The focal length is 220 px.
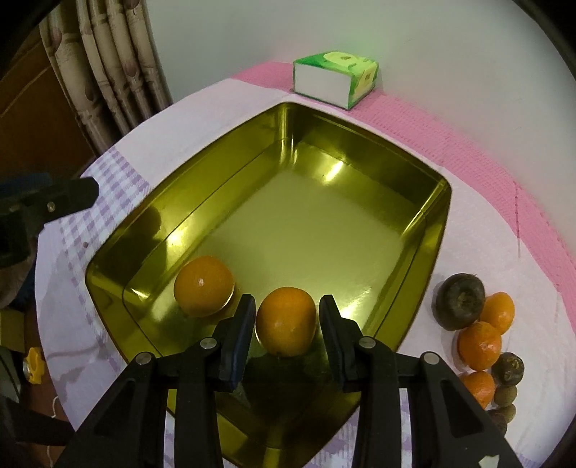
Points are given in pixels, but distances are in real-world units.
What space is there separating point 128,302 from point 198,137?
7.86 inches

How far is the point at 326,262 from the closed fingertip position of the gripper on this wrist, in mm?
47

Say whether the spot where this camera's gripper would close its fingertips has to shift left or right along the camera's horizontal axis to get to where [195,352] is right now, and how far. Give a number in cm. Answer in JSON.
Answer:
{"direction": "left", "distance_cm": 3.4}

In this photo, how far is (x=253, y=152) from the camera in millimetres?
197

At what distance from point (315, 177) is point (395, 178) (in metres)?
0.07

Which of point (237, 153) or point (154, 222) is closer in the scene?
point (154, 222)

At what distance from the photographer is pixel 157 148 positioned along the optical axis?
22.8 centimetres

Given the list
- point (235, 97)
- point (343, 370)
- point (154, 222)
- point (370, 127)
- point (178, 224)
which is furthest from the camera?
point (235, 97)

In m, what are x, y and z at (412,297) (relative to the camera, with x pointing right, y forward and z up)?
(0.072, 0.110, -0.031)

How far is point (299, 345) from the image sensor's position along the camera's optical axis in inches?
4.15

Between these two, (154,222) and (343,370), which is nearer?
(343,370)

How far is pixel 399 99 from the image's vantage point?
0.967 ft

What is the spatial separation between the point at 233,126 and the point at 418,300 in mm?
263

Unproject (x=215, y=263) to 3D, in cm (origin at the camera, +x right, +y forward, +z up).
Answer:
(-4.2, 12.7, -1.2)

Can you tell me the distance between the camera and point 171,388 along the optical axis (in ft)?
0.21

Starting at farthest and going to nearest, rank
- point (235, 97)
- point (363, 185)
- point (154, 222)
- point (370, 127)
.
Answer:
point (235, 97) → point (370, 127) → point (363, 185) → point (154, 222)

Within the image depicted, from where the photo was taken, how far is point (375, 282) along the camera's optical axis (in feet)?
0.49

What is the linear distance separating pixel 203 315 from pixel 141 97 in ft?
3.39

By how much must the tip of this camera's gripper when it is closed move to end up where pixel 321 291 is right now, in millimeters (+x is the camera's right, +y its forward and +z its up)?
(23, 19, 4)

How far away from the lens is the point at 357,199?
0.18 meters

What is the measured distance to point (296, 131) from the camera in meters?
0.21

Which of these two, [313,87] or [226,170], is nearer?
[226,170]

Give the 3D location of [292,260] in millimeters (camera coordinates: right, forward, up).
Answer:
(5, 159, -12)

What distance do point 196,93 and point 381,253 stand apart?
39.2 centimetres

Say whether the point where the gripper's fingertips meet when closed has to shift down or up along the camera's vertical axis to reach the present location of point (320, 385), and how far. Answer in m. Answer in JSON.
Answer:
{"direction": "down", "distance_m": 0.053}

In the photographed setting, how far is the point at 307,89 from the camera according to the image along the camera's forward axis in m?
0.27

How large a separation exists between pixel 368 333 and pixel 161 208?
6.79 inches
